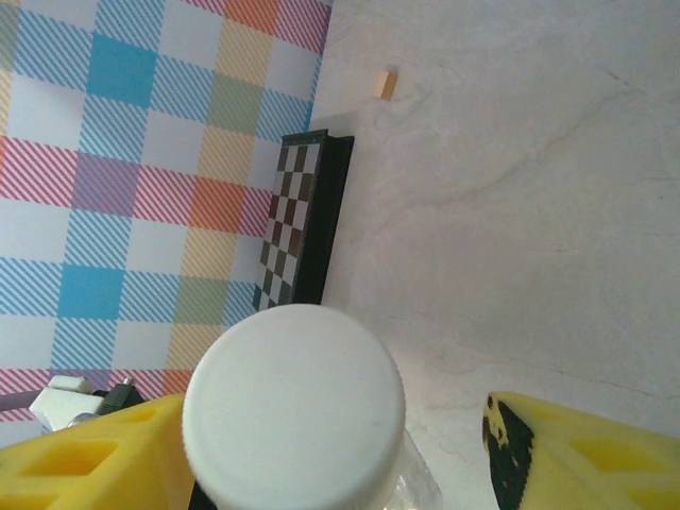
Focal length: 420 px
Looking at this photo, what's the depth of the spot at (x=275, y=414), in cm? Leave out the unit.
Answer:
6.5
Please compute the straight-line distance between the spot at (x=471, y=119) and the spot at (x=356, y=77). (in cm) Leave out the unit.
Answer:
26.1
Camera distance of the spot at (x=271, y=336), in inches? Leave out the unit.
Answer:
3.0
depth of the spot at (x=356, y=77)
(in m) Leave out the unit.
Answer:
0.580
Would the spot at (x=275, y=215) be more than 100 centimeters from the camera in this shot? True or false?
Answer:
false
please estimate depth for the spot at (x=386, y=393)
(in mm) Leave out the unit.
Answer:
67
